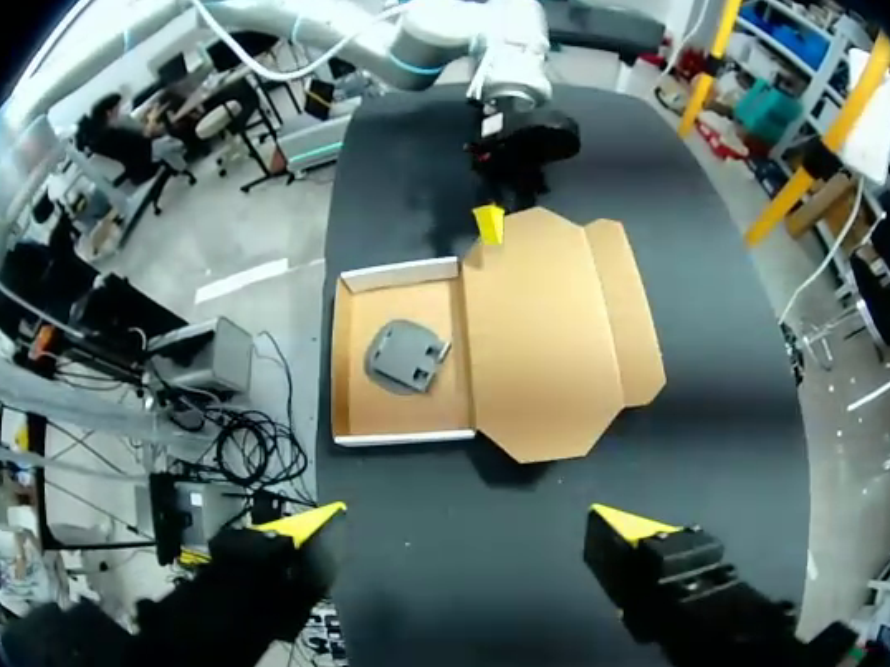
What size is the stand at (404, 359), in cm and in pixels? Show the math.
Physical span ≈ 7.4 cm
Edges: (396, 385), (416, 323)
Apparent span = √((416 − 396)² + (385 − 323)²) = 65 px
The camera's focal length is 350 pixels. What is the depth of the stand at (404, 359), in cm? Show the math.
Depth = focal length × physical span / apparent span = 350 × 7.4 / 65 = 39.8 cm
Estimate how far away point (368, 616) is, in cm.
31.7
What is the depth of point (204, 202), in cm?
157.9
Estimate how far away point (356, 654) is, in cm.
30.2
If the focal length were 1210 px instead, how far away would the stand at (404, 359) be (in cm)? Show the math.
Depth = focal length × physical span / apparent span = 1210 × 7.4 / 65 = 137.8 cm
